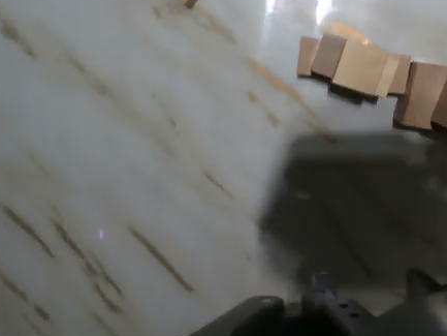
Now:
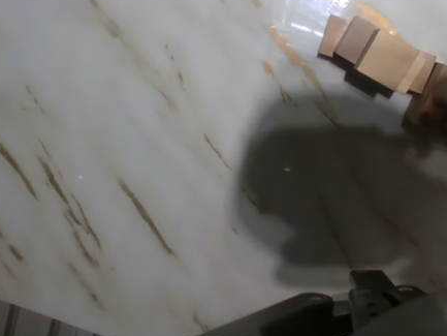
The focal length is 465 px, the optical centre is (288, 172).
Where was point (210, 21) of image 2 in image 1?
[190, 62]
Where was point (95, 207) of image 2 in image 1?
[112, 258]
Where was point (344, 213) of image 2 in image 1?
[353, 224]
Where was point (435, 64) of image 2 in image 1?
[411, 64]
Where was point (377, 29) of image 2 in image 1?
[345, 41]
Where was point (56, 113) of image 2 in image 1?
[61, 174]
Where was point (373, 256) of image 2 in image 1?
[390, 262]
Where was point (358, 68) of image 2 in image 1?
[334, 80]
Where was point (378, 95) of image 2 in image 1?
[364, 103]
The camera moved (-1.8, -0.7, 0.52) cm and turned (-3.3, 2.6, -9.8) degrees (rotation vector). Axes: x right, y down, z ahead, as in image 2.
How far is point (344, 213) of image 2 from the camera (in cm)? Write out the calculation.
Same point in image 1: (353, 224)
Lens distortion: small
Corrected for the turn = (353, 224) rotated by (3.3, -2.6, 9.8) degrees = (324, 205)
Shift in x = 324 − 344 = -20 px
Pixels from centre = 324 − 288 = 36 px
Depth = (focal length × move right − pixels from centre × move ahead) / shift = (465 × (-1.8) − 36 × 0.52) / (-20) = (-837 − 18.72) / (-20) = -855.72 / (-20) = 42.8 cm
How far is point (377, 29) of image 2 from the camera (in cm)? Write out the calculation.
Same point in image 1: (345, 41)
Lens distortion: small
Corrected for the turn = (345, 41) rotated by (3.3, -2.6, 9.8) degrees = (349, 23)
Shift in x = 349 − 377 = -28 px
Pixels from centre = 349 − 288 = 61 px
Depth = (focal length × move right − pixels from centre × move ahead) / shift = (465 × (-1.8) − 61 × 0.52) / (-28) = (-837 − 31.72) / (-28) = -868.72 / (-28) = 31.0 cm
